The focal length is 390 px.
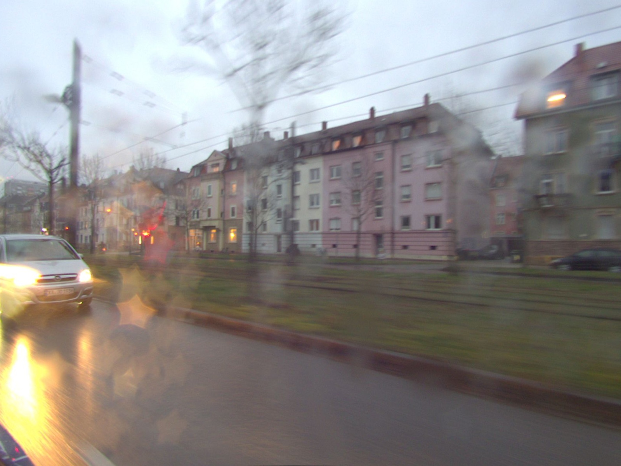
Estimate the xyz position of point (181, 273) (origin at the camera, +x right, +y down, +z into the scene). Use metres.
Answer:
(-5.54, 1.68, 16.40)

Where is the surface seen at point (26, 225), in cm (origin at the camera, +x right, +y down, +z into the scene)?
(-599, -17, 794)

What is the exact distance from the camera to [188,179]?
65.6 meters

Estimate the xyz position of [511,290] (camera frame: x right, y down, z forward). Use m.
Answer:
(5.60, 1.57, 11.03)

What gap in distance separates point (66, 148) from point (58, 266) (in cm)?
1043

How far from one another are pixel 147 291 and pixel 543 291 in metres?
10.8

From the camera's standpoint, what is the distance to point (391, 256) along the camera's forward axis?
40825 mm

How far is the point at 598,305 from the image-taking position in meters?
8.35

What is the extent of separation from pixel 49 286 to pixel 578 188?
35398 mm

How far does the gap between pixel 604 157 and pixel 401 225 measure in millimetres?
17298

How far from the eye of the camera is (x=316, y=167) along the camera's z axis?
4794 cm

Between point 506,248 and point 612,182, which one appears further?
point 506,248

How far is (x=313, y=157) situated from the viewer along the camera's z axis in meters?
47.7

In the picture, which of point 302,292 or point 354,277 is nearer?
point 302,292

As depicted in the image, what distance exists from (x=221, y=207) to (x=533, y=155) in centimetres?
4168

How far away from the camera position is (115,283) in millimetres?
12073

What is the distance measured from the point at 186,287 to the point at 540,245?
103 feet

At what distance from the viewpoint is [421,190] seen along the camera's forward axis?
39.3 metres

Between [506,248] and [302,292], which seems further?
[506,248]

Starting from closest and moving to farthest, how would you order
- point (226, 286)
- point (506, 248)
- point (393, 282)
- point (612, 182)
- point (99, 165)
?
point (226, 286) → point (393, 282) → point (612, 182) → point (99, 165) → point (506, 248)

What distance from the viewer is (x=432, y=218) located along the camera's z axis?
38568 mm

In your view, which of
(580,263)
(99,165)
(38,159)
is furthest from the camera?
(99,165)

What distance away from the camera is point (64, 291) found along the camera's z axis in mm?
8382
